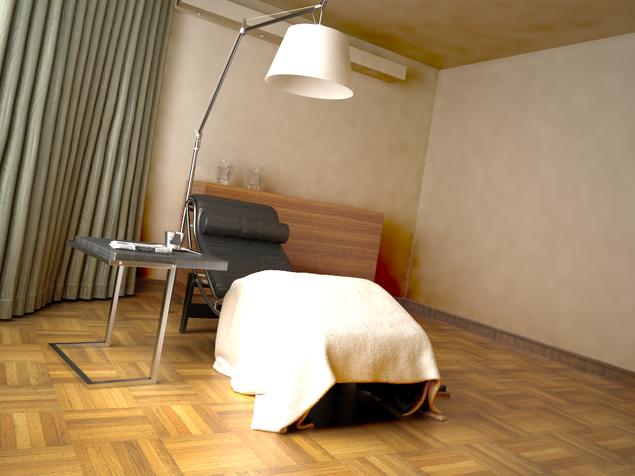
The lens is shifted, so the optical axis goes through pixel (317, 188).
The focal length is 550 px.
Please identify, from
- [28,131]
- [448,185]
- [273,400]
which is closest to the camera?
[273,400]

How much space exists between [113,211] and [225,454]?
229cm

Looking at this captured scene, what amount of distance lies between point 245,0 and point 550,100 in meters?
2.65

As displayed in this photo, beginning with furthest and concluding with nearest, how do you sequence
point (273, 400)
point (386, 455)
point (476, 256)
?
point (476, 256), point (273, 400), point (386, 455)

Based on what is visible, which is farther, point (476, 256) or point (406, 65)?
point (406, 65)

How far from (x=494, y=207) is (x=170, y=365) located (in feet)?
10.7

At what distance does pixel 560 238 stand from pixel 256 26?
2.80 m

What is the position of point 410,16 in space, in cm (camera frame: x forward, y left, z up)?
(438, -75, 138)

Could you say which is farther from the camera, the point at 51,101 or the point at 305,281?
the point at 51,101

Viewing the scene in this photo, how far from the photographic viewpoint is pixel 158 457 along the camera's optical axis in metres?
1.63

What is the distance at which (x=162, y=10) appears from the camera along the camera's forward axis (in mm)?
3879

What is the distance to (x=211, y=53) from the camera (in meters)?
4.38

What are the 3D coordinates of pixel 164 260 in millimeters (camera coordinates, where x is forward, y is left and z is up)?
(2256, 630, -296)

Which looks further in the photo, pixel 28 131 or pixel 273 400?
pixel 28 131

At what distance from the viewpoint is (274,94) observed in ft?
15.4

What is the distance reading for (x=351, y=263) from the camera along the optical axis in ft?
15.3

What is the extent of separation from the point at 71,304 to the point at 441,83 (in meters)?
4.02

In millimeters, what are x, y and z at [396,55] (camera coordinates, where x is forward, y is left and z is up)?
(5379, -776, 1309)

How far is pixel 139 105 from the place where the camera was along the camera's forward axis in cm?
375

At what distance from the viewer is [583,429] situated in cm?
254

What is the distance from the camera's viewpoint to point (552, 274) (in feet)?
13.9

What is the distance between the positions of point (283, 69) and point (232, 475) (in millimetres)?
1700

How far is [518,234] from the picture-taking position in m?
4.56
